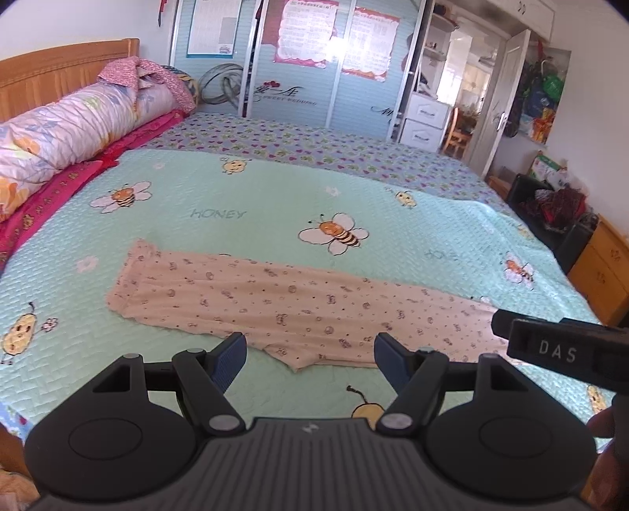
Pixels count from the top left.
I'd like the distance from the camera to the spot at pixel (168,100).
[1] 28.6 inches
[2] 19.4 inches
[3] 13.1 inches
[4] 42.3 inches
4
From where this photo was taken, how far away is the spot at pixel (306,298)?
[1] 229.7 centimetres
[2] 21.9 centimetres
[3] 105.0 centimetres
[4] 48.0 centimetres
4
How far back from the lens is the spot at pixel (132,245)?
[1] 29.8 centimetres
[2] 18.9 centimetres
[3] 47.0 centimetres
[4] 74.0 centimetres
3
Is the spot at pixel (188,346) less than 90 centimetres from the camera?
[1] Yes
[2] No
1
